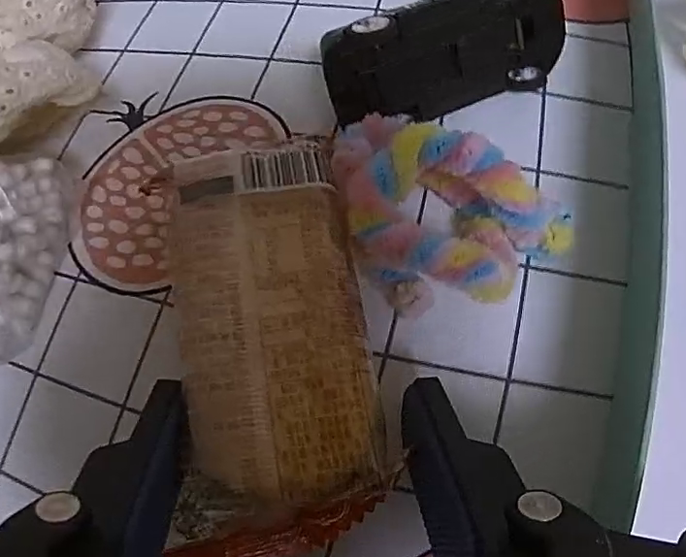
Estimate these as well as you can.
Tell me by how much pixel (471, 328) is farther from the camera than pixel (308, 285).
About 2.2 cm.
Tell me by how much pixel (512, 21) is farther from the camera than pixel (128, 464).
About 5.9 cm.
Tell me by how much pixel (530, 113) is farther from the camera than pixel (486, 475).
About 7.6 cm.
